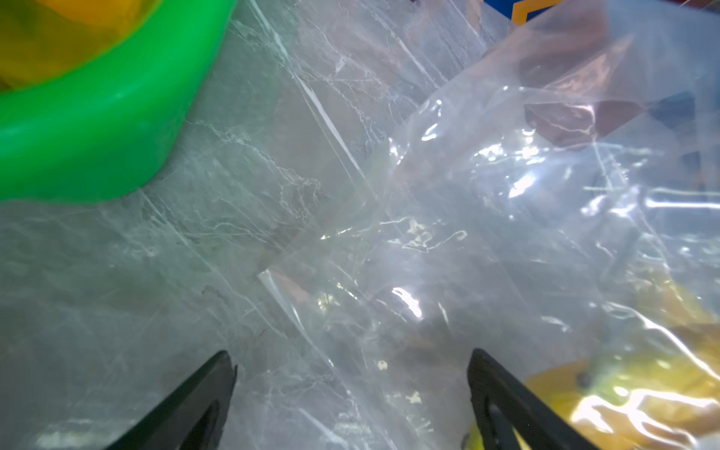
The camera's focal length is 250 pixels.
[INFO] the surface at (67, 281) observed depth: 110 millimetres.
[INFO] the surface at (536, 406) distance from lens: 66 millimetres.
[INFO] the surface at (355, 174) minus the surface at (199, 262) depth: 49 millimetres.
[INFO] distance camera to the surface at (73, 229): 115 millimetres.
[INFO] the surface at (355, 174)–the surface at (174, 311) distance: 128 millimetres.
